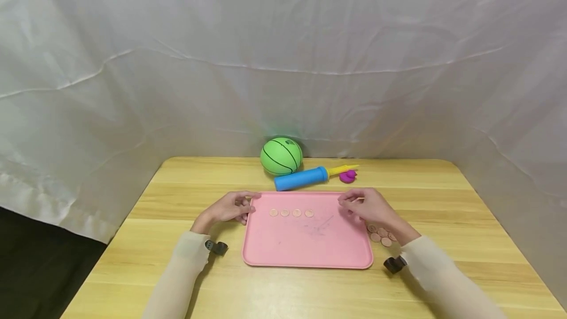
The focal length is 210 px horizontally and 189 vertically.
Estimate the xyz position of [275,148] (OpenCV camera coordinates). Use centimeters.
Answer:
(-2.2, -3.7, 62.0)

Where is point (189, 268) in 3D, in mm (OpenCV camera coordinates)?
(-193, 249, 436)

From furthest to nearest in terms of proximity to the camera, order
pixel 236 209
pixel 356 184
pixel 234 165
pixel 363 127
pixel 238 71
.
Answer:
pixel 234 165 > pixel 356 184 > pixel 363 127 > pixel 236 209 > pixel 238 71

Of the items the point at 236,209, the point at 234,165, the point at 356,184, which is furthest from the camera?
the point at 234,165

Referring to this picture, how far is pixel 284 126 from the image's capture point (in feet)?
2.117

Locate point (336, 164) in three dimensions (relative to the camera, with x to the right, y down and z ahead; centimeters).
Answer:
(18.7, 1.8, 72.6)

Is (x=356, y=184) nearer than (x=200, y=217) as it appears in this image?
No

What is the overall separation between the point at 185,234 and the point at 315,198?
0.358 meters

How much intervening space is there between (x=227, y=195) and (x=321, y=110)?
355mm

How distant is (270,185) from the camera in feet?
2.200

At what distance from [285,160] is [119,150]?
1.503 feet

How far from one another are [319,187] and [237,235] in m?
0.287

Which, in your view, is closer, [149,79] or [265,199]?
[149,79]

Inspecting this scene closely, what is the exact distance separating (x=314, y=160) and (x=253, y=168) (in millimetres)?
221

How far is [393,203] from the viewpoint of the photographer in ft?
2.034

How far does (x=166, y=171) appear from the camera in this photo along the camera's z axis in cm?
72.8

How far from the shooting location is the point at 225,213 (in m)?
0.517

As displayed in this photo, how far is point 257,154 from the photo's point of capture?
761mm

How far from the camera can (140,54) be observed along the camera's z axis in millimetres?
468

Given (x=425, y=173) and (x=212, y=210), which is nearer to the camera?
(x=212, y=210)

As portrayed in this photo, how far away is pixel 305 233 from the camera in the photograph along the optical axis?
1.816 ft

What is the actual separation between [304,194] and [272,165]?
0.454 ft

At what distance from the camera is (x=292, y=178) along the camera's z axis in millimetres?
647
